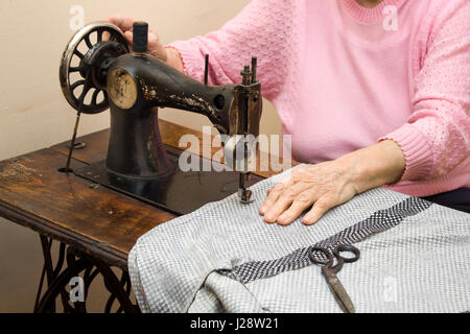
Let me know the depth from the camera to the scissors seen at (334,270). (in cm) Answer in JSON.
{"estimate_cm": 107}
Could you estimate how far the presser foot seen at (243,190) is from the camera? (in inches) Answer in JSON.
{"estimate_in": 48}
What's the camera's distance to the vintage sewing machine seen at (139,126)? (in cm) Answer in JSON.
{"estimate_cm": 133}
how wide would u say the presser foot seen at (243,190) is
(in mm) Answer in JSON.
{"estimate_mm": 16}
